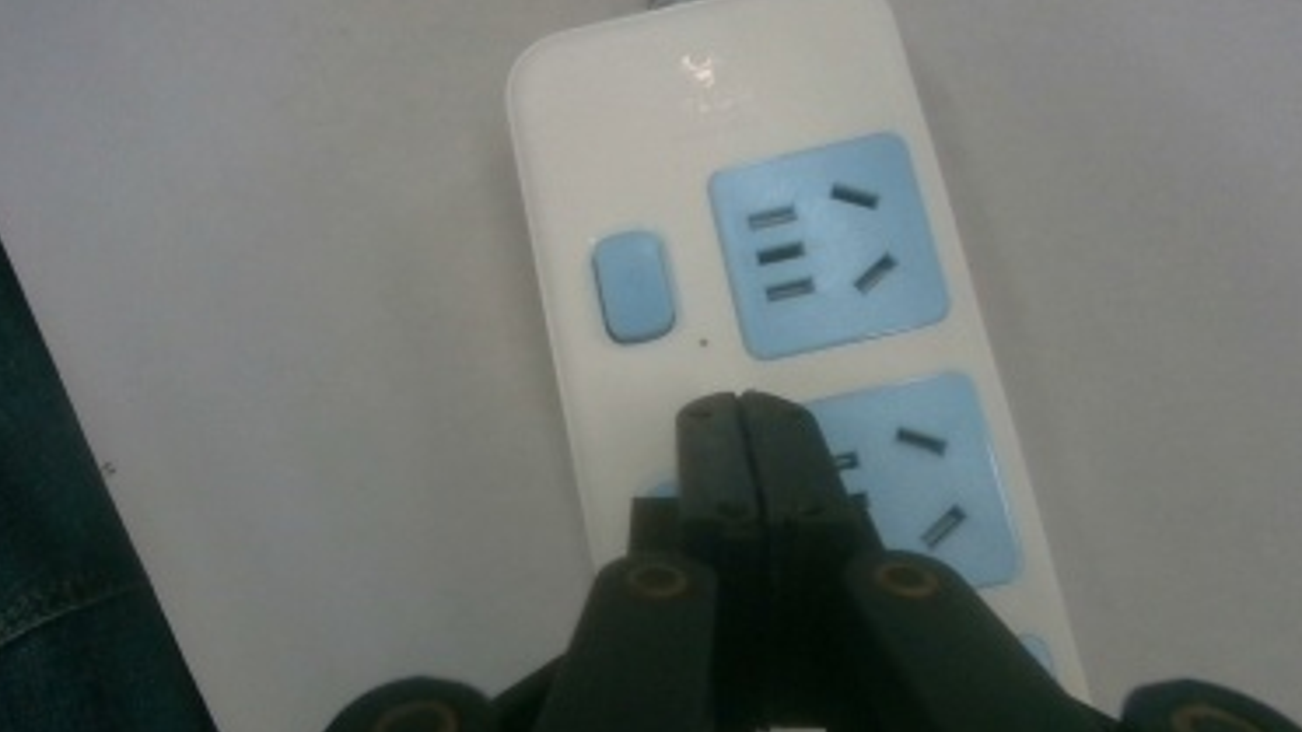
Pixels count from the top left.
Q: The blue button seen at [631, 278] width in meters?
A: 0.011
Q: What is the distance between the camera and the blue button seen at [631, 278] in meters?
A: 0.125
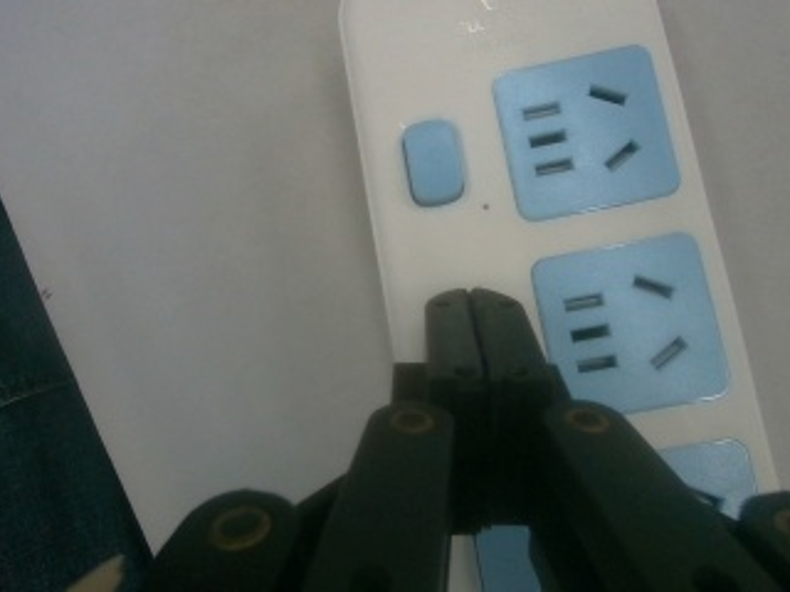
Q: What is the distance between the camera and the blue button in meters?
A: 0.115
